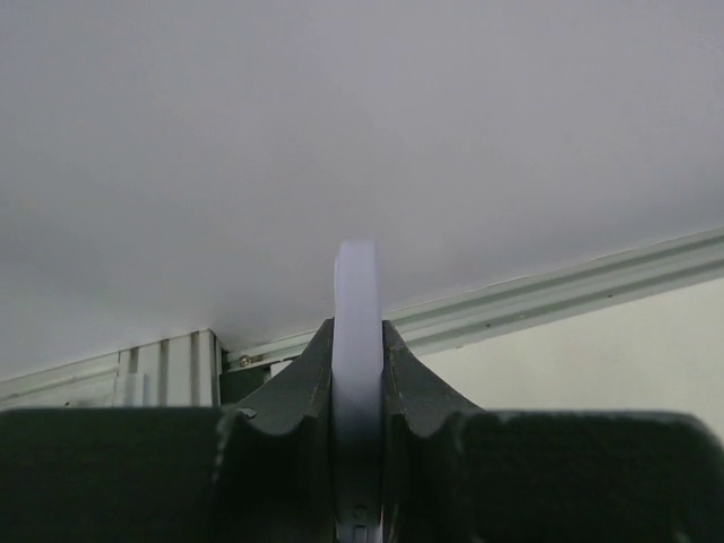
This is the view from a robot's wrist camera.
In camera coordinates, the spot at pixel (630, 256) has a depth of 17.1 inches.
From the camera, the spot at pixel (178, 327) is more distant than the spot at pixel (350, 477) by 12.3 inches.
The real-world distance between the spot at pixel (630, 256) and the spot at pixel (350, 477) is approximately 17.0 inches.
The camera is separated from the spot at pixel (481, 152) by 12.1 inches.
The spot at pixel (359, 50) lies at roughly 9.2 inches from the camera.
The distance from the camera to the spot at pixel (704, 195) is 15.6 inches.
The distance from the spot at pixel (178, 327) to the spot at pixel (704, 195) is 19.5 inches.
